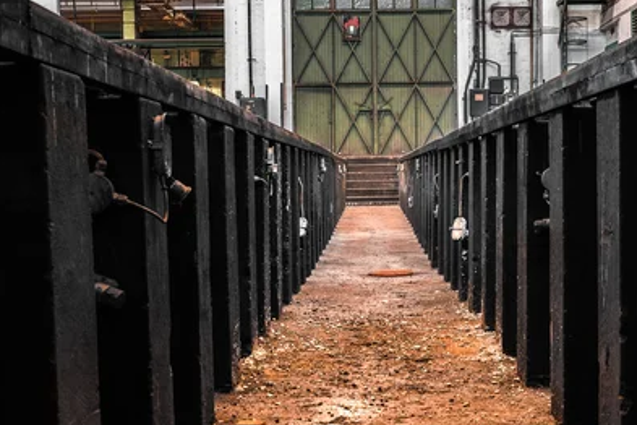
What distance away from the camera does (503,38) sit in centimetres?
2381

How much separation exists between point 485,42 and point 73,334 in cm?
2192

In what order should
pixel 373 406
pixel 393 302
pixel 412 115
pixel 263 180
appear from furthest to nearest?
pixel 412 115 → pixel 393 302 → pixel 263 180 → pixel 373 406

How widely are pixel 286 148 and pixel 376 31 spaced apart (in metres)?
15.1

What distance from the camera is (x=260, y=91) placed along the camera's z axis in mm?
23936

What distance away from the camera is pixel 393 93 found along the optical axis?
24478 mm

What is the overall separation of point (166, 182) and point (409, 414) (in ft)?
6.15

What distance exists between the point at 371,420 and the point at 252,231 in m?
2.08

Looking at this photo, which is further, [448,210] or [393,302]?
[448,210]

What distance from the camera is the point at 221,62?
1155 inches

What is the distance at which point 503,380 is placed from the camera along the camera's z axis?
5739mm

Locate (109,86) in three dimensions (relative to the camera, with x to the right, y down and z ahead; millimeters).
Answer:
(-693, -416, 3374)

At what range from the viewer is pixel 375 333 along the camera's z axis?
7.66 m

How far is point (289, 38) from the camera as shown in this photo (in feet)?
79.5

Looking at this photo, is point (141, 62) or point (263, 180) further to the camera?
point (263, 180)

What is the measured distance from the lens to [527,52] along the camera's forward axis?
77.4 feet

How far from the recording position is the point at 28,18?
8.47 feet

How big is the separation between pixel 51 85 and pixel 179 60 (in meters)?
26.8

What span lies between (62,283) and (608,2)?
2139 centimetres

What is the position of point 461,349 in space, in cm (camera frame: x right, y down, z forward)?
(99, 95, 681)

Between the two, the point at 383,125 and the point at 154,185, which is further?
the point at 383,125

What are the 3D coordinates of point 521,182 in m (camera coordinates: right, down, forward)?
(1.15, -0.17, 5.61)

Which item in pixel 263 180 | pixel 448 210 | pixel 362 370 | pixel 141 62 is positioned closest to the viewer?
pixel 141 62
